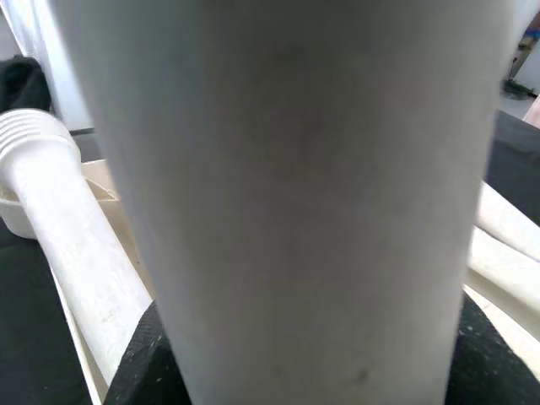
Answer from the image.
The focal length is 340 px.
The distance between the camera and the surface at (136, 348) comes out to 7 cm.
The leg seen at (295, 194) lies at roughly 6 cm from the camera.
From the leg seen at (295, 194) to the surface at (306, 139) it is 1 cm.
Seen from the camera, the surface at (140, 29) lies at a depth of 5 cm.
The surface at (453, 88) appears at a camera distance of 5 cm.
